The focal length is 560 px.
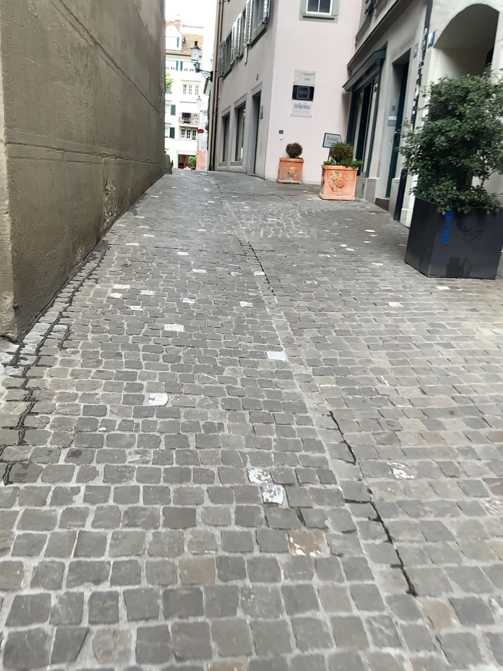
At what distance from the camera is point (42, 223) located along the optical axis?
10.1 ft

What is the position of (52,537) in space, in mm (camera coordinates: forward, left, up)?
(1650, 587, -620)

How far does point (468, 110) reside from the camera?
4223mm

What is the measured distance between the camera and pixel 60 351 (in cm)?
279

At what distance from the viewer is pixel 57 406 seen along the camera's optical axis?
2307 millimetres

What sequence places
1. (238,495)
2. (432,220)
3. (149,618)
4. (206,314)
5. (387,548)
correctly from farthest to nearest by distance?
(432,220), (206,314), (238,495), (387,548), (149,618)

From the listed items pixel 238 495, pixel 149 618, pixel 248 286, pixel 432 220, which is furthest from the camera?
pixel 432 220

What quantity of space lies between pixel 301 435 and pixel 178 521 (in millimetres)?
748

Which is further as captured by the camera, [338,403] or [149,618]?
[338,403]

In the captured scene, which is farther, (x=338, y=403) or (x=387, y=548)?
(x=338, y=403)

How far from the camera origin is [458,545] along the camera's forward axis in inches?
71.3

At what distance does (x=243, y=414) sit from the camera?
246 cm

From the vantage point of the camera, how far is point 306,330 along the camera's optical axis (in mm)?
3469

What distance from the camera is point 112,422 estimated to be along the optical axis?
7.40 feet

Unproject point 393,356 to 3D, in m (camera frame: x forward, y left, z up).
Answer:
(3.15, -0.81, -0.16)

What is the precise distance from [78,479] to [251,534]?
2.04 feet

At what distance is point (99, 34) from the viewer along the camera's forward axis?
16.1 feet

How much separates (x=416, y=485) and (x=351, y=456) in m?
0.28

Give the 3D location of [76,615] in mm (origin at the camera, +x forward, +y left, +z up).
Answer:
(1414, 443, -731)

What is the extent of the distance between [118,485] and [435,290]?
3193mm

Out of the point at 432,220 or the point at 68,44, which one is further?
the point at 432,220

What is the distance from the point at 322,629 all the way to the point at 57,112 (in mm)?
3215

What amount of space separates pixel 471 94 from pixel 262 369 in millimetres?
2892
